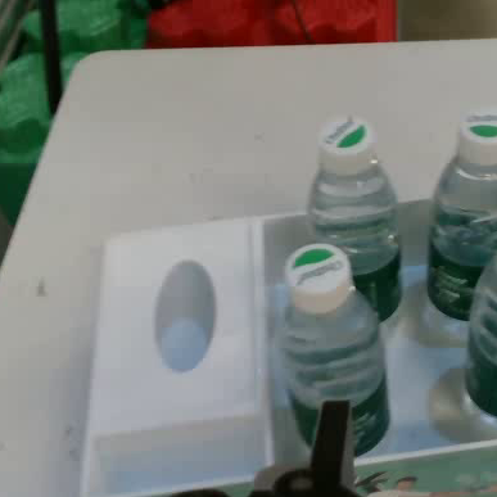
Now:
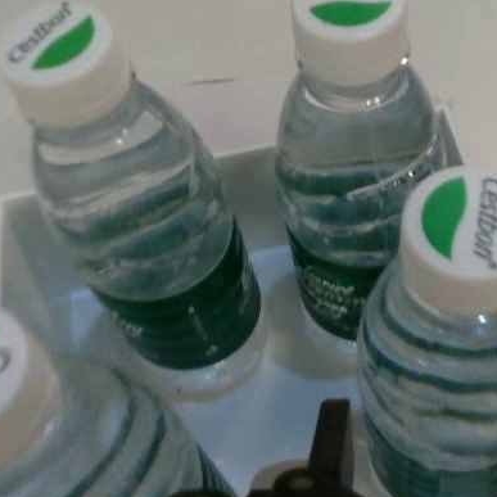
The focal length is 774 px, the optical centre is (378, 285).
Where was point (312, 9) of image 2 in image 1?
[470, 128]
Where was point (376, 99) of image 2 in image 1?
[494, 174]
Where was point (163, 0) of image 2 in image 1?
[335, 107]
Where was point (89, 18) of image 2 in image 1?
[362, 126]
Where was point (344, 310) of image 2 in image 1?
[457, 295]
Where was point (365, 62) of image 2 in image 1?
[492, 154]
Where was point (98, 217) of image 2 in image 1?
[343, 222]
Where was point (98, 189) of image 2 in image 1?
[347, 209]
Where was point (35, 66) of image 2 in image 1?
[338, 146]
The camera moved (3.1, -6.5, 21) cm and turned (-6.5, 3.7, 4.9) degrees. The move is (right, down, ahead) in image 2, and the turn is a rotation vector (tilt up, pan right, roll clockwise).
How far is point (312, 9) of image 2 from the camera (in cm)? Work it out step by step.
In image 1: (470, 128)
Lens distortion: small
Without the rotation = (470, 128) rotated by (6.5, -3.7, -4.9) degrees = (404, 30)
Shift in x = 404 − 312 = 92 px
Pixels from centre = 404 − 378 = 26 px
Depth = (focal length × move right − pixels from centre × move ahead) ÷ shift = (774 × 3.1 − 26 × 21) ÷ 92 = (2399.4 − 546) ÷ 92 = 1853.4 ÷ 92 = 20.1 cm
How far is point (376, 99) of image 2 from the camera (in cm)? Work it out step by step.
In image 1: (494, 174)
Lens distortion: small
Without the rotation = (494, 174) rotated by (6.5, -3.7, -4.9) degrees = (432, 76)
Shift in x = 432 − 376 = 56 px
Pixels from centre = 432 − 378 = 54 px
Depth = (focal length × move right − pixels from centre × move ahead) ÷ shift = (774 × 3.1 − 54 × 21) ÷ 56 = (2399.4 − 1134) ÷ 56 = 1265.4 ÷ 56 = 22.6 cm
